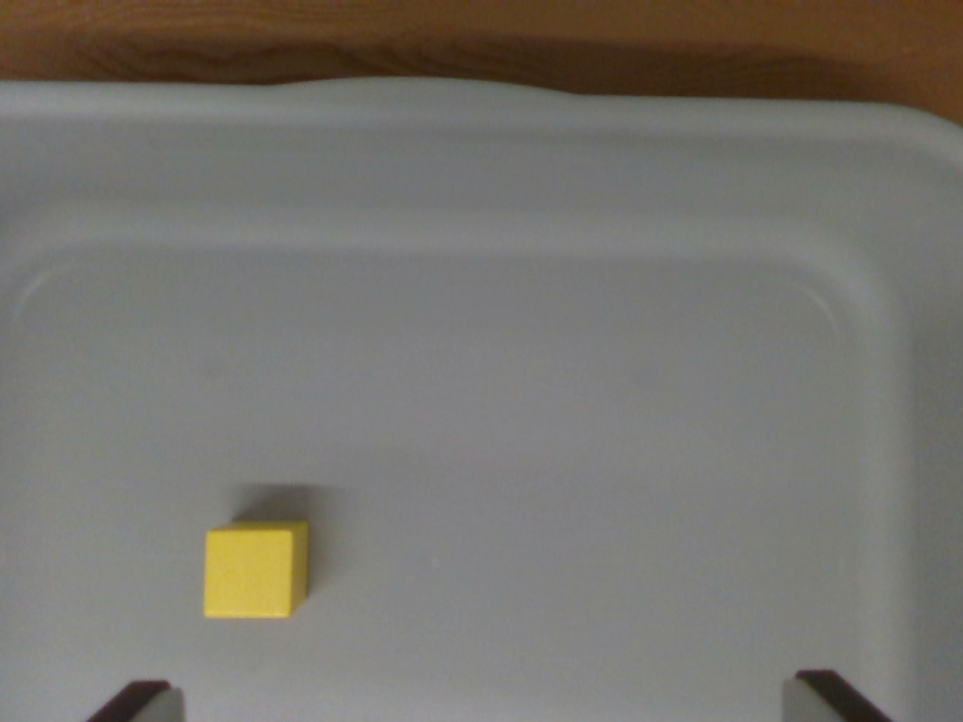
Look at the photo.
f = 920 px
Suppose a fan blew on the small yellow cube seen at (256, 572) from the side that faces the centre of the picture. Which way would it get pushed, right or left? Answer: left
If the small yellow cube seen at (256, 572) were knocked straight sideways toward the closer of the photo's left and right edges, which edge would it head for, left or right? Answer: left
